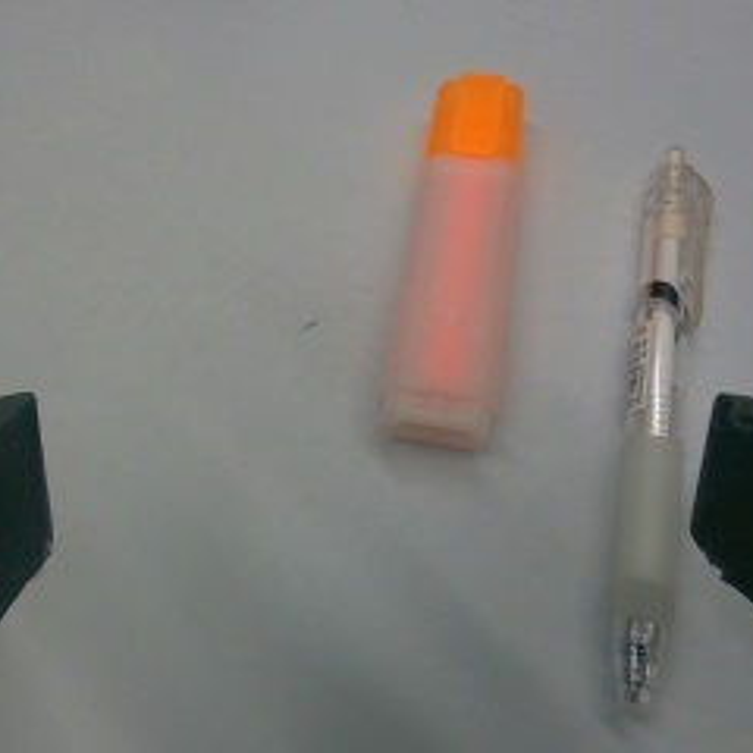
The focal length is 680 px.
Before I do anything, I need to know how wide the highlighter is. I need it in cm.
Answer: 2.6 centimetres
